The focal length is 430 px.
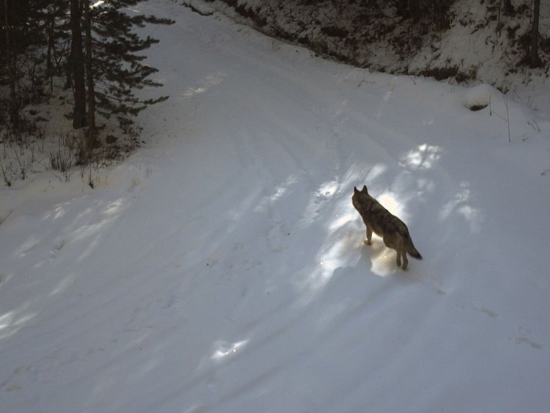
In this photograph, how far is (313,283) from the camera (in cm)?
627

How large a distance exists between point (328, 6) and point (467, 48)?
8101mm

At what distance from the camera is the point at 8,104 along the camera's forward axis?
43.0ft

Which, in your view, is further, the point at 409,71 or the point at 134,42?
the point at 409,71

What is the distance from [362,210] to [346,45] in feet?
42.9

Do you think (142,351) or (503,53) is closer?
(142,351)

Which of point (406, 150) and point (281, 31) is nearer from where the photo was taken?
point (406, 150)

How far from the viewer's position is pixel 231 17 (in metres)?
23.8

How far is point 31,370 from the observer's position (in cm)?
537

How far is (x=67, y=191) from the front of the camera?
9.54 meters

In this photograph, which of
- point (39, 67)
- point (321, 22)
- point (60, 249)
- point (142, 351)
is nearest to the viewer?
point (142, 351)

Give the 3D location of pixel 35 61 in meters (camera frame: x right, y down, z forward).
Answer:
(-7.54, -4.54, 13.73)

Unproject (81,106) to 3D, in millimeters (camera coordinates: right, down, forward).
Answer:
(-5420, -2814, 12209)

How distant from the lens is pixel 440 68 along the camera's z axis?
14.0m

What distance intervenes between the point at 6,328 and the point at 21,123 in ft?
25.8

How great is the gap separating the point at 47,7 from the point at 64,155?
4.41 m

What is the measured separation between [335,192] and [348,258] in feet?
7.14

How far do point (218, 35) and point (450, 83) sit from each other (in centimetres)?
1303

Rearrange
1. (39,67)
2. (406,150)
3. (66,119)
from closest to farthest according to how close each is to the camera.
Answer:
(406,150)
(66,119)
(39,67)

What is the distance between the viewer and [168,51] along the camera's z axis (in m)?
19.5

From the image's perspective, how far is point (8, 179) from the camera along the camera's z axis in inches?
386

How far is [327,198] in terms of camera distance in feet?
27.6

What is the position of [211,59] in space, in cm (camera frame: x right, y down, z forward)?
(-270, -625, 1839)
